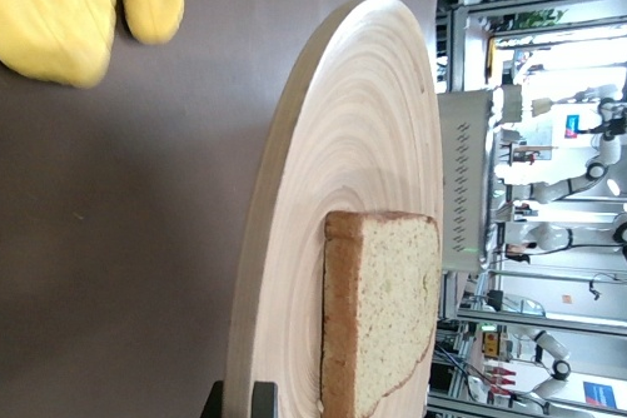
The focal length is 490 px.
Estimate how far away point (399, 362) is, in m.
0.290
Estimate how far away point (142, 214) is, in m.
0.306
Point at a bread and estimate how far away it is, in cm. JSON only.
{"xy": [382, 255], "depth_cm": 25.6}
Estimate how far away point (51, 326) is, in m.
0.251
